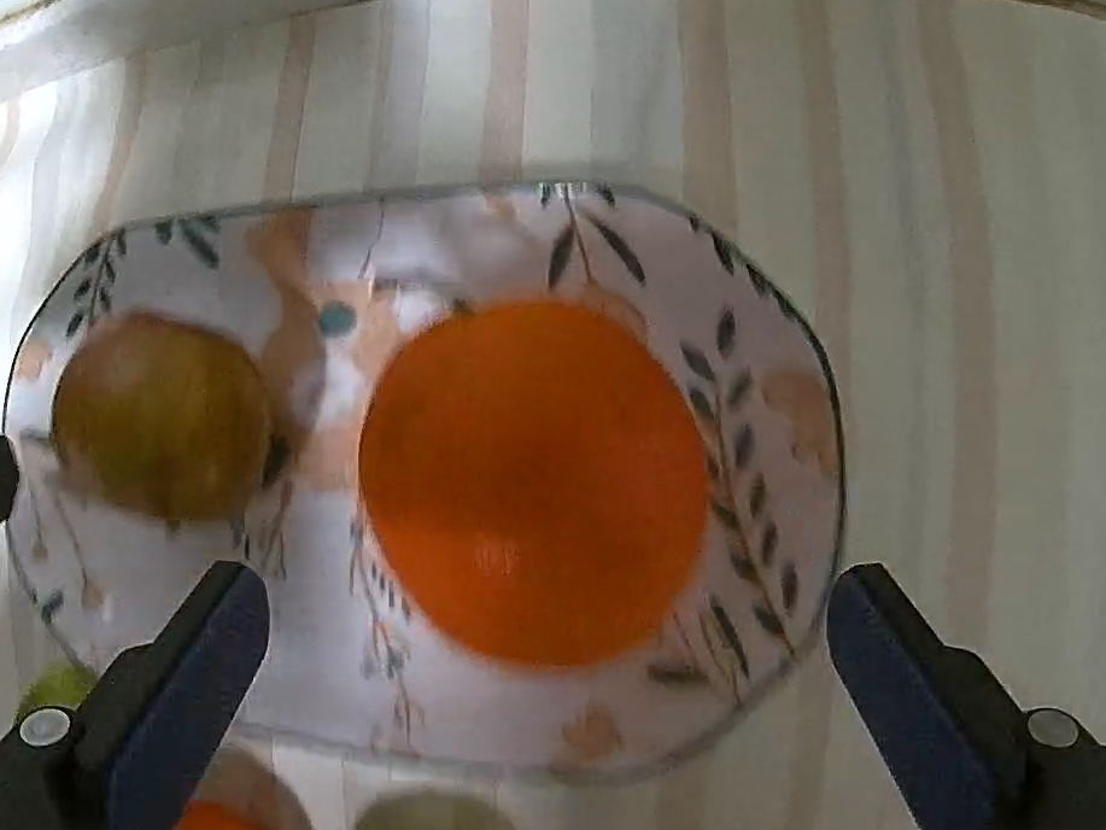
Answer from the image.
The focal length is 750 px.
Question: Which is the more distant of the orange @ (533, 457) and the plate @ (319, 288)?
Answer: The plate, I'd say.

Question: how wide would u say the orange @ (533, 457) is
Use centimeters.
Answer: I'd estimate 6.9 cm.

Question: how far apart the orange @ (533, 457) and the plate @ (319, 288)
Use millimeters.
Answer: approx 116 mm

